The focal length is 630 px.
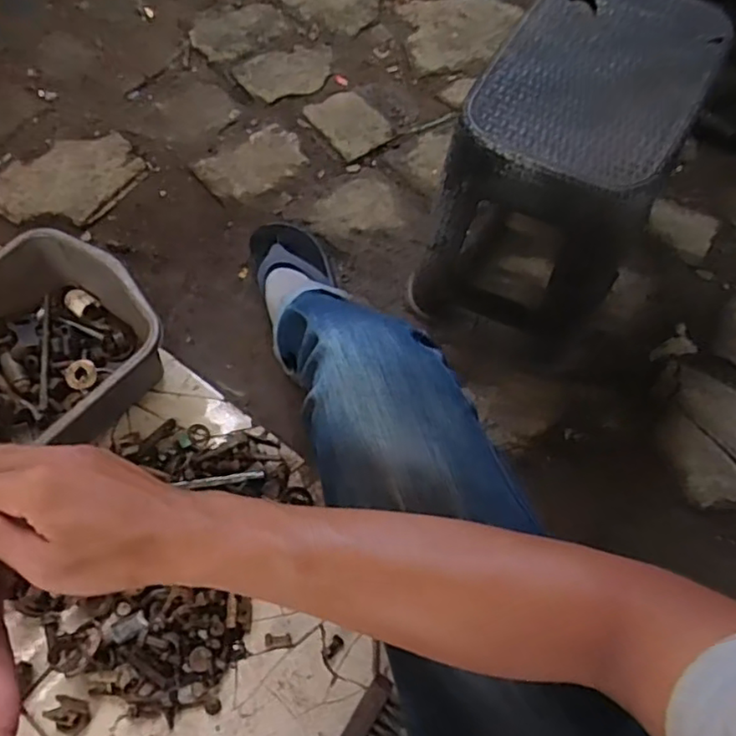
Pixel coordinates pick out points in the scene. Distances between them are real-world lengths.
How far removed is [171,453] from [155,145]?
514 mm

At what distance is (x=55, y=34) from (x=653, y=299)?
1050 mm

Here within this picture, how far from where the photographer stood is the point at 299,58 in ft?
3.481

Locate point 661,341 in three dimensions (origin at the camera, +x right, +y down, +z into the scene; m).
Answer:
(0.381, -0.034, 0.846)

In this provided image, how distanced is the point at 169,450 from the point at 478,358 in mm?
403

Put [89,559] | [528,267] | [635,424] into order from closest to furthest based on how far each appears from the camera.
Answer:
[89,559]
[635,424]
[528,267]

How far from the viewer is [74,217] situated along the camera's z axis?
36.54 inches

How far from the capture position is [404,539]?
322 mm

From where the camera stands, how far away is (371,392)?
37.5 centimetres

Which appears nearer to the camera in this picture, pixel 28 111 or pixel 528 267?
pixel 528 267

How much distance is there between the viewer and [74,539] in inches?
11.76

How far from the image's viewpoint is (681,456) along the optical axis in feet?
2.563

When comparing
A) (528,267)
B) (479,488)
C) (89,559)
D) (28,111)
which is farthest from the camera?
(28,111)

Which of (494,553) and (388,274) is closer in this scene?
(494,553)

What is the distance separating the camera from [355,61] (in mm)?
1062

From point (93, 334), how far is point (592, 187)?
2.078 feet

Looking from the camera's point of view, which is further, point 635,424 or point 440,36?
point 440,36

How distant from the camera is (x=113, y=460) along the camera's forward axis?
33.7 centimetres

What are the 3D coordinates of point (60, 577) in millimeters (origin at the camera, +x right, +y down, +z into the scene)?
(-150, 103, 299)

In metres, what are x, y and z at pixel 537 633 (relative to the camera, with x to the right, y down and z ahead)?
(0.080, 0.127, 0.303)

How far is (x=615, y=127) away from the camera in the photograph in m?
0.596

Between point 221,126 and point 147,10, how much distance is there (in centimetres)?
28.5

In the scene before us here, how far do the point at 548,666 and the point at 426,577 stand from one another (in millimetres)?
71
